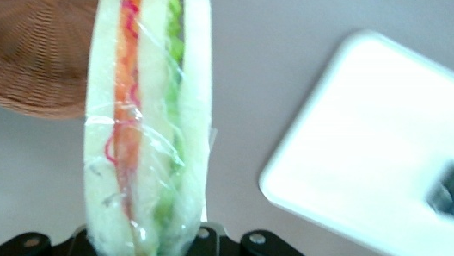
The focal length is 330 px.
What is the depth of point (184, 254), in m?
0.101
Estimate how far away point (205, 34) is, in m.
0.122
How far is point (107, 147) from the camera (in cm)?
10.6
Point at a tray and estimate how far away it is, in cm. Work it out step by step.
Position in the image: (369, 169)
Edges: (360, 242), (441, 65)
Apparent span = sqrt((441 - 360)^2 + (242 - 65)^2) = 195 px
Physical span ≈ 27.7 cm
Distance = focal length * physical span / apparent span = 330 * 27.7 / 195 = 46.9 cm
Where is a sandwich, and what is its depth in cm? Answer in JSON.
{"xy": [148, 134], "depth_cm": 10.6}
